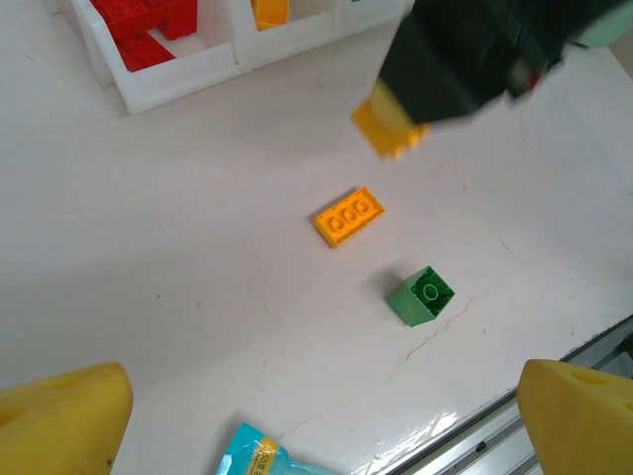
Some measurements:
Of the two, the point at (67, 405) and the point at (31, 113), the one nearest the camera is the point at (67, 405).
Looking at the point at (166, 384) and the point at (161, 158), what sits nearer the lens is the point at (166, 384).
The point at (266, 127) sits 370 millimeters from the camera.
The camera is separated from the point at (155, 304) by 282 millimeters.
